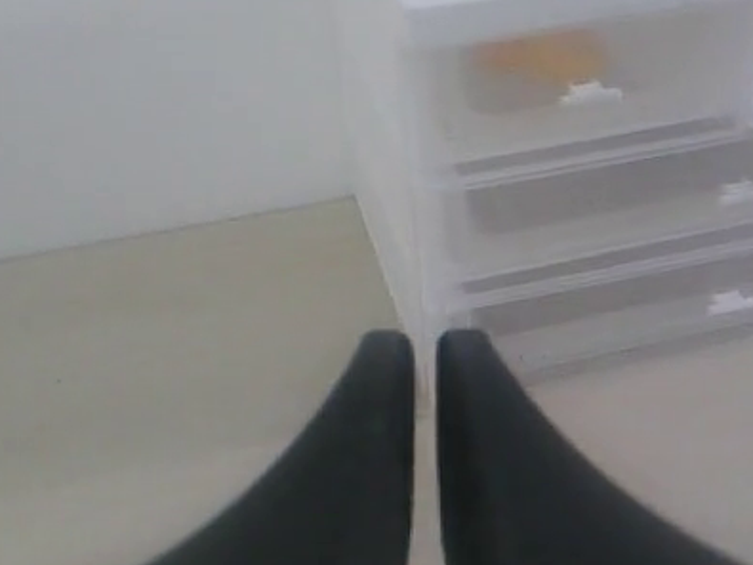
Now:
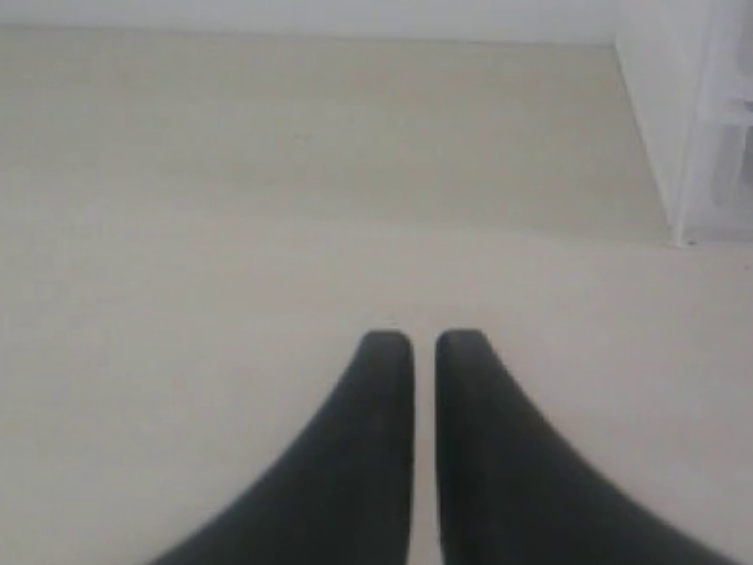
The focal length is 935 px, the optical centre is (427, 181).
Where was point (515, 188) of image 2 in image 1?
[284, 386]
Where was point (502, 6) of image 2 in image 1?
[243, 184]
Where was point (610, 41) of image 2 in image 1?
[351, 192]
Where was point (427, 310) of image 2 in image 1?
hidden
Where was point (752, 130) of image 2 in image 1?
[474, 310]
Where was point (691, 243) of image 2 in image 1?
hidden
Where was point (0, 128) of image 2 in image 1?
out of view
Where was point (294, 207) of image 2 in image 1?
[69, 468]
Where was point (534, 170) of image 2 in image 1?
[299, 361]
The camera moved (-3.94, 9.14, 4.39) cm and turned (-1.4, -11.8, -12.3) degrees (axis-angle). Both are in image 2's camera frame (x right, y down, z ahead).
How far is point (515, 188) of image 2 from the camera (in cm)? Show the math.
In image 1: (284, 386)
Lens distortion: small
With the camera's turn undone = (284, 386) rotated by (1.4, 11.8, 12.3) degrees = (439, 345)
Parallax in y = 345 − 188 = 157 px
Pixels from centre = 345 − 181 = 164 px
Depth = (focal length × move down − pixels from centre × move ahead) ÷ parallax = (935 × 9.14 − 164 × 4.39) ÷ 157 = (8545.9 − 719.96) ÷ 157 = 7825.94 ÷ 157 = 49.8 cm
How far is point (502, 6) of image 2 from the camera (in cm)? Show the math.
In image 1: (243, 184)
Lens distortion: small
With the camera's turn undone = (243, 184) rotated by (1.4, 11.8, 12.3) degrees = (442, 143)
Parallax in y = 143 − 6 = 137 px
Pixels from centre = 143 − 181 = -38 px
Depth = (focal length × move down − pixels from centre × move ahead) ÷ parallax = (935 × 9.14 − (-38) × 4.39) ÷ 137 = (8545.9 − (-166.82)) ÷ 137 = 8712.72 ÷ 137 = 63.6 cm
